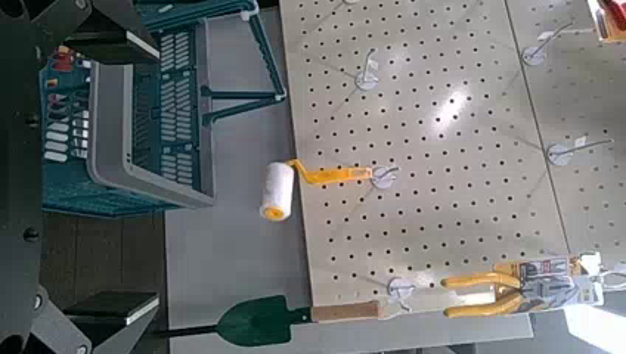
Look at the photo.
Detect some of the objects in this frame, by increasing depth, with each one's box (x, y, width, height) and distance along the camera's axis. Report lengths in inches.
1. yellow handled pliers: [441, 271, 83, 48]; 15.7 in
2. yellow handled paint roller: [260, 159, 114, 62]; 17.4 in
3. metal pegboard hook: [387, 277, 29, 36]; 19.1 in
4. metal pegboard hook: [548, 139, 66, 26]; 19.8 in
5. metal pegboard hook: [371, 165, 29, 25]; 20.3 in
6. metal pegboard hook: [521, 22, 53, 44]; 20.9 in
7. metal pegboard hook: [356, 49, 23, 42]; 21.6 in

